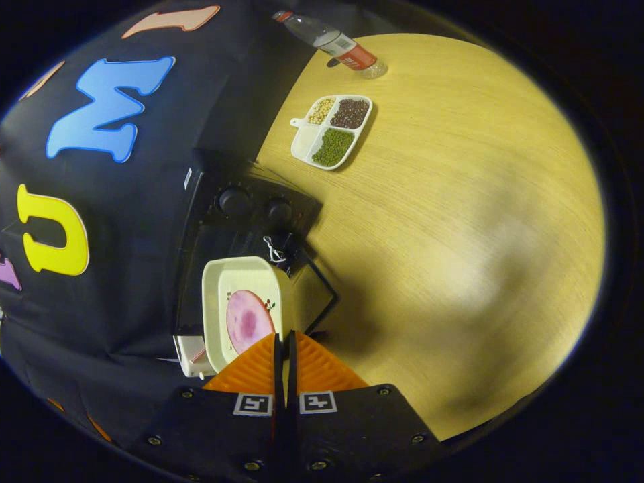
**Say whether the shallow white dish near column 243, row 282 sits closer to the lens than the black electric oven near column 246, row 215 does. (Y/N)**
Y

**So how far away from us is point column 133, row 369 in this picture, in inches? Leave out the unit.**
16.1

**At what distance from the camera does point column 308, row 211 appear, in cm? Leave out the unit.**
32.2

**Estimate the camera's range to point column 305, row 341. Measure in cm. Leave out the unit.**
12.3

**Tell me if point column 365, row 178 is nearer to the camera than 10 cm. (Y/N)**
N

